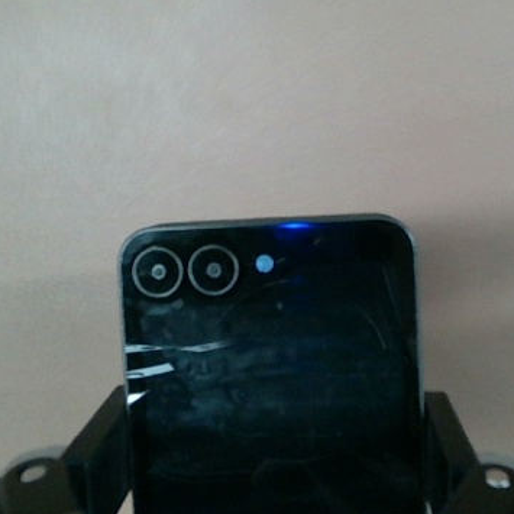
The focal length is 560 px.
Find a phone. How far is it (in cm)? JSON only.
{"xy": [272, 356], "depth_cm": 14.5}
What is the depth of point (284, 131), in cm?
25.5
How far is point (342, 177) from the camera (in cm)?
25.8
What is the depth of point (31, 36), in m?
0.246
